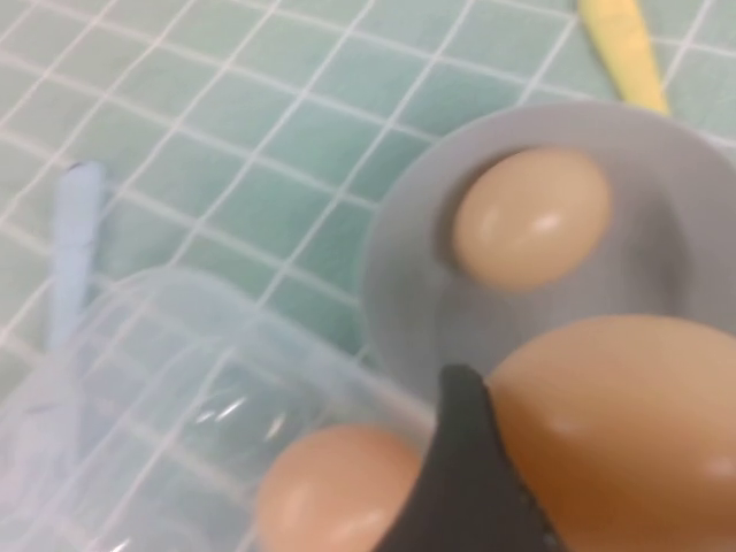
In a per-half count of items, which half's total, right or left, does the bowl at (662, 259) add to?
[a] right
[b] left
a
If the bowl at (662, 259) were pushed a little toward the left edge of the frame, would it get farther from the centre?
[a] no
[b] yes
a
